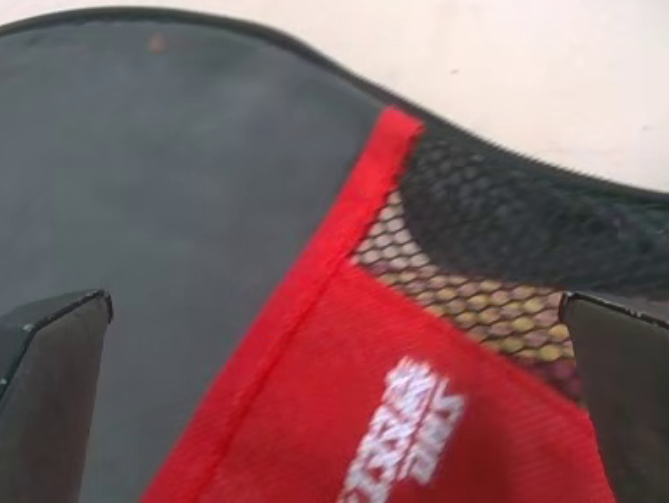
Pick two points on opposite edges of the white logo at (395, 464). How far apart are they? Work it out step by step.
Physical size ≈ 1.4 cm
Endpoints: (358, 447), (429, 481)
Size in the image = √((429 − 358)² + (481 − 447)²) = 79 px
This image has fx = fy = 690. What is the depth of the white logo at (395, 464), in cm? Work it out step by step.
Depth = focal length × physical size / size in the image = 690 × 1.4 / 79 = 12.2 cm
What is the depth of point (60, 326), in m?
0.084
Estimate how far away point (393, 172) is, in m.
0.170
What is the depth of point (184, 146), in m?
0.185
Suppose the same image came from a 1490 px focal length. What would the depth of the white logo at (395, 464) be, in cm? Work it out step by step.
Depth = focal length × physical size / size in the image = 1490 × 1.4 / 79 = 26.4 cm
